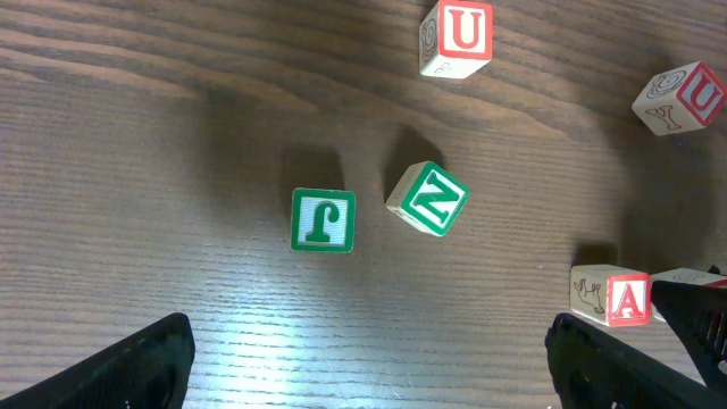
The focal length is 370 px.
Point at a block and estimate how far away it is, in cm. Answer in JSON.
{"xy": [679, 101], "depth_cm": 21.8}
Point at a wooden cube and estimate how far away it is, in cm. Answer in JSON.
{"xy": [609, 288], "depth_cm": 21.0}
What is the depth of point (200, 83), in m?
0.194
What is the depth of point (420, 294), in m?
0.220
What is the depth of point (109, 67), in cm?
18.5
